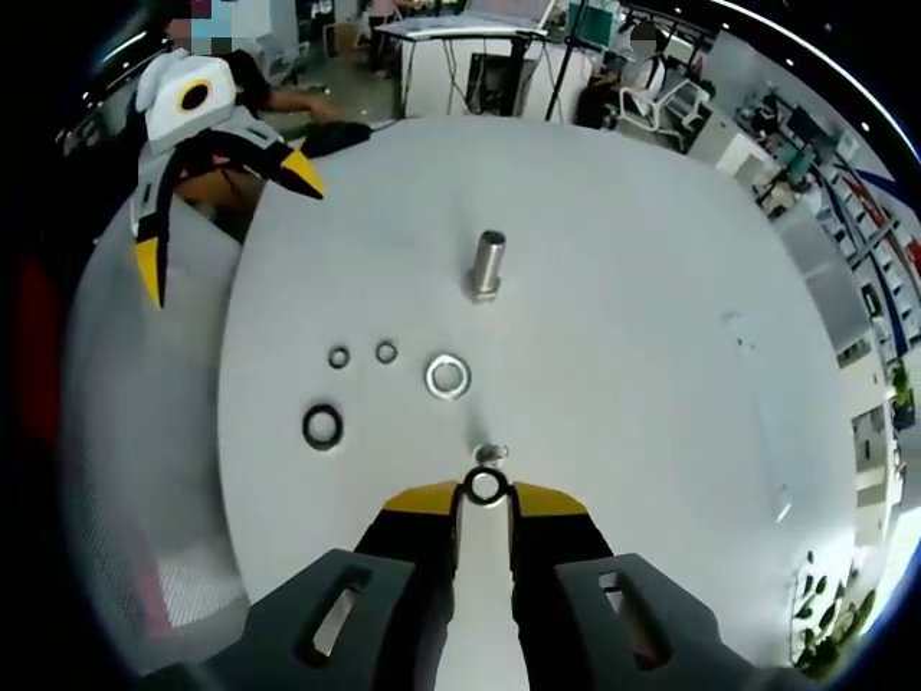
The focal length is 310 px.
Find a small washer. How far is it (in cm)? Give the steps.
Location: (446, 360)
Endpoints: (447, 354), (447, 399)
Size in the image = 399 - 354 = 45 px
Actual size ≈ 3.5 cm
Distance = focal length · actual size / size in the image = 310 · 3.5 / 45 = 24.1 cm
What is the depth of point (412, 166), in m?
0.337
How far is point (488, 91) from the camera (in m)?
1.739
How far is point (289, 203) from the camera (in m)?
0.297
